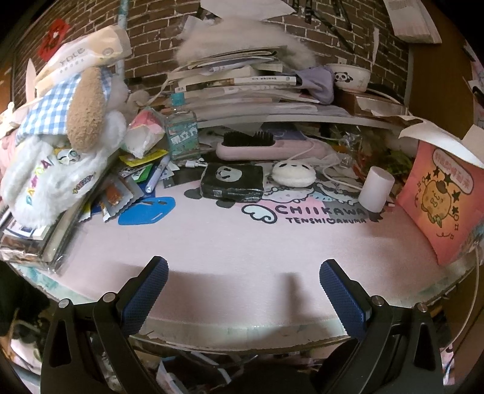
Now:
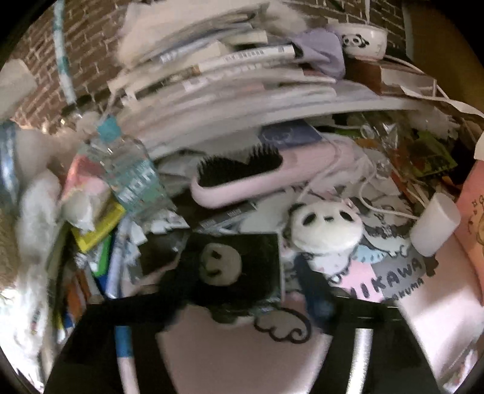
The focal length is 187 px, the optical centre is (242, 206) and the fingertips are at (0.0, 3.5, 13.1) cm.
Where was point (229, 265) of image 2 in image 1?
[235, 174]
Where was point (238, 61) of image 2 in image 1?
[259, 81]
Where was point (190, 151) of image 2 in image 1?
[215, 134]
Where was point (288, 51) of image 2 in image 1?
[292, 80]
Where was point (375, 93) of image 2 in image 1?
[349, 114]
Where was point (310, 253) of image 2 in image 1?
[282, 187]
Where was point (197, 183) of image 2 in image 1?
[221, 144]
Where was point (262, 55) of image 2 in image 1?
[275, 80]
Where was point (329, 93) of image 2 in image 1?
[313, 109]
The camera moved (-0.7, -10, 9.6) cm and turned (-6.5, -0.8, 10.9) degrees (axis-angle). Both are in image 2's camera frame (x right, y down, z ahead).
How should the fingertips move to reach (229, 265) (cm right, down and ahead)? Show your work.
Same point in image 1: (235, 174)
Lens distortion: small
Corrected for the turn = (235, 174) rotated by (6.5, 0.8, -10.9) degrees = (229, 154)
Disparity in y = 154 - 265 = -111 px
Pixels from centre = 154 - 206 = -52 px
Depth = (focal length * move down - pixels from centre * move ahead) / disparity = (187 * (-10) - (-52) * 9.6) / (-111) = (-1870 - (-499.2)) / (-111) = -1370.8 / (-111) = 12.3 cm
Right of the camera = (x - centre x) * depth / focal length = (229 - 242) * 12.3 / 187 = -0.9 cm
Down from the camera = (y - centre y) * depth / focal length = (265 - 206) * 12.3 / 187 = 3.9 cm
Offset = (right, down, depth) - fingertips = (-0.9, 3.9, 12.3) - (0.0, 3.5, 13.1) = (-0.9, 0.4, -0.8) cm
Is that point where the fingertips would close? yes
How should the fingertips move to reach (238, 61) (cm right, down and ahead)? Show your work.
Same point in image 1: (259, 81)
Lens distortion: too large to triangulate
Depth by eye: about 18.0 cm
Right of the camera: about -0.5 cm
Down from the camera: about -18.0 cm
Offset = (right, down, depth) - fingertips = (-0.5, -18.0, 18.0) - (0.0, 3.5, 13.1) = (-0.5, -21.5, 4.9) cm
Is that point where the fingertips would close? no
